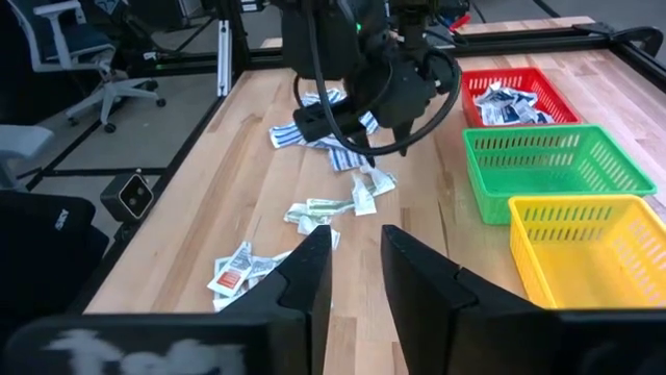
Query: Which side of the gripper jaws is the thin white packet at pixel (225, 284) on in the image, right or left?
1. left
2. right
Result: 1.
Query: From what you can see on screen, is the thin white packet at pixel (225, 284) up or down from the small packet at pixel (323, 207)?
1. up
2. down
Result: 2.
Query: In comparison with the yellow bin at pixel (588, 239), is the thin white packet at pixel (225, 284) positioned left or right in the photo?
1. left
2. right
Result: 1.
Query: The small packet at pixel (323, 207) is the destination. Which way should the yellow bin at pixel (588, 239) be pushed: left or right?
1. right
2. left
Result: 2.
